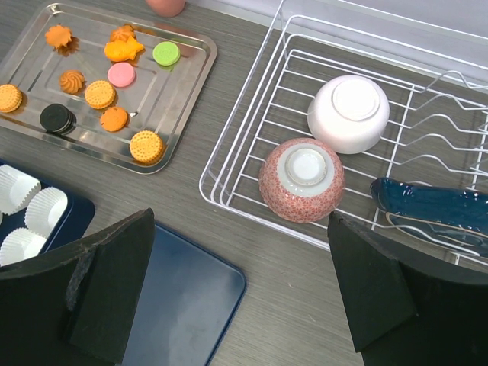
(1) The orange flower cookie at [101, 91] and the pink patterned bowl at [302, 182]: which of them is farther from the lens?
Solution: The orange flower cookie.
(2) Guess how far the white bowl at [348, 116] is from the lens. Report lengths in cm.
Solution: 37.6 centimetres.
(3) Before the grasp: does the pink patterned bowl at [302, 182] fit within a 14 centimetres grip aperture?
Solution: Yes.
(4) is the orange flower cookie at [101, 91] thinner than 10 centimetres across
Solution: Yes.
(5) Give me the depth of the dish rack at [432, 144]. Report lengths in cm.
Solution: 43.2 centimetres.
